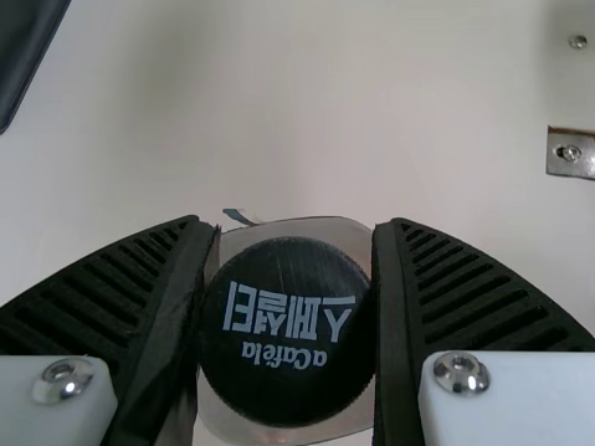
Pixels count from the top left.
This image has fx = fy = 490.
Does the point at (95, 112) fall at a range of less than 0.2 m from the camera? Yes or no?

no

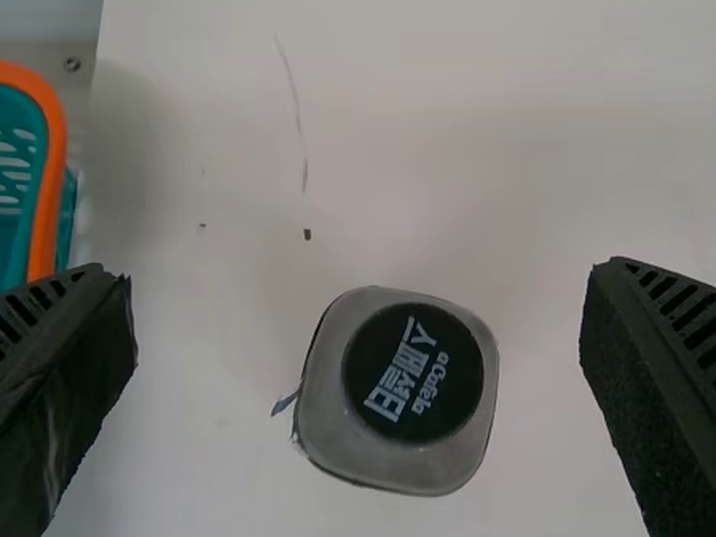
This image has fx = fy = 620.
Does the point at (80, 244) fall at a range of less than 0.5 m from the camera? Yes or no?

yes

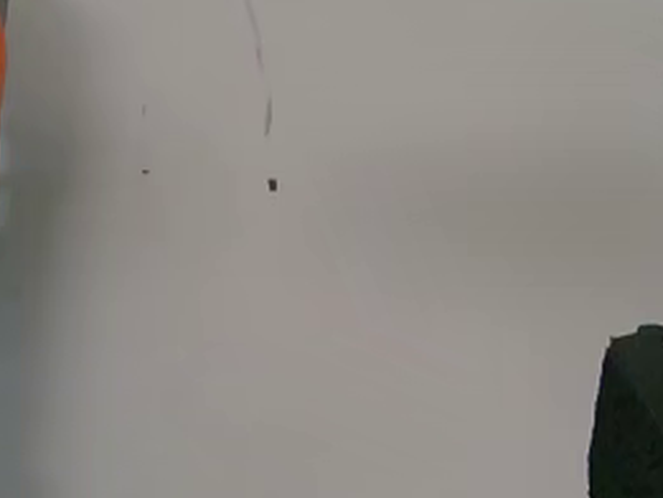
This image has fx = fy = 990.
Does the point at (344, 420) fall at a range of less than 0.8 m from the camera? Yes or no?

yes

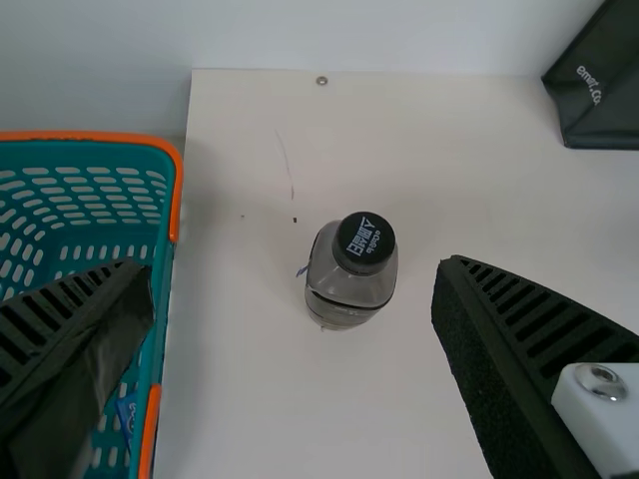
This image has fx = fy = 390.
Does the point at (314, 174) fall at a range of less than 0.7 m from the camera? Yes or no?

yes

